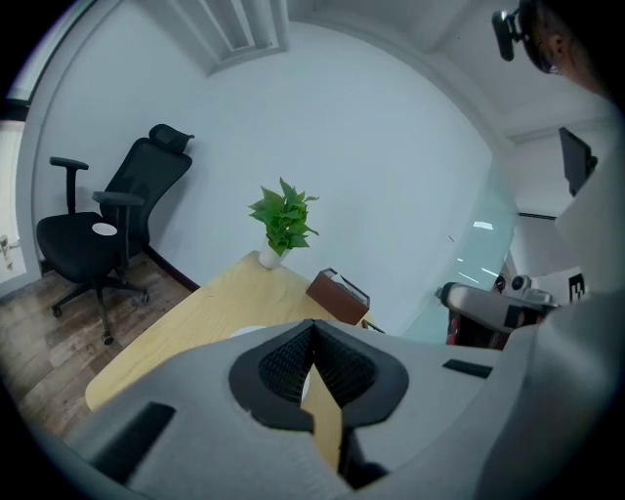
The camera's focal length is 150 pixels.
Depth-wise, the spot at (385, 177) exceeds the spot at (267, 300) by 18.3 inches.
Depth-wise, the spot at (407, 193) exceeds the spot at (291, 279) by 12.2 inches.
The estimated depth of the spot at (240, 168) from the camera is 32.4 inches.
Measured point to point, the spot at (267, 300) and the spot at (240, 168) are 33.8 inches apart.
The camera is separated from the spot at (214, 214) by 34.8 inches.
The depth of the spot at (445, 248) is 36.3 inches.
